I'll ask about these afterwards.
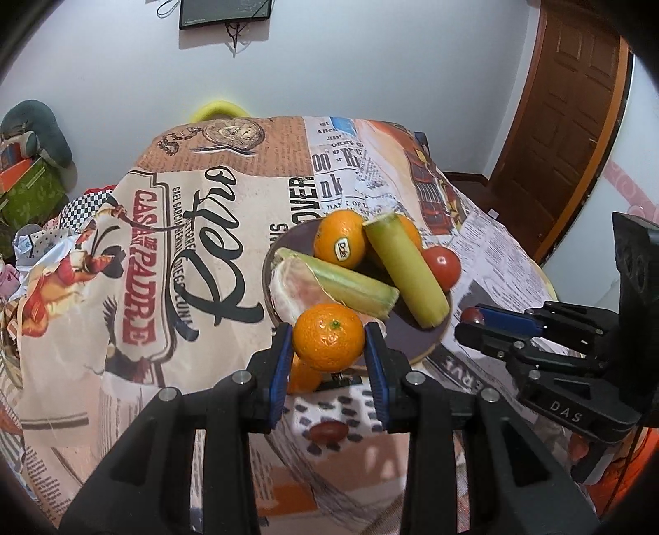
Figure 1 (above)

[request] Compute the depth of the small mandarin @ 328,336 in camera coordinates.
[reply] 10.2 centimetres
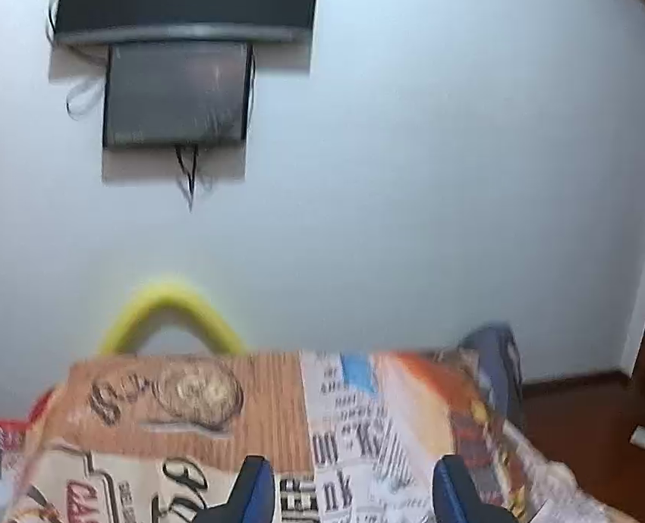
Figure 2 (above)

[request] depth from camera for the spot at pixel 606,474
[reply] 131.6 centimetres
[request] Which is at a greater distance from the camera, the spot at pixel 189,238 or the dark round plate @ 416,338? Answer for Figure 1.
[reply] the spot at pixel 189,238
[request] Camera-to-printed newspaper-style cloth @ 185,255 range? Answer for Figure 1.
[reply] 24.2 centimetres
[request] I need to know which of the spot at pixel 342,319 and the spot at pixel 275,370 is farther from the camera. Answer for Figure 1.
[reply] the spot at pixel 342,319
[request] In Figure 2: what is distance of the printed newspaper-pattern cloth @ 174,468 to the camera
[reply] 46.9 centimetres
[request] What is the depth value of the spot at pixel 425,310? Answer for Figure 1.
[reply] 21.1 centimetres
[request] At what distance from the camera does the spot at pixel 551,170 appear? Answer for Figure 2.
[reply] 160.7 centimetres
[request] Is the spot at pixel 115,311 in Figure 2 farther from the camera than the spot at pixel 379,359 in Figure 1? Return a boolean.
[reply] true
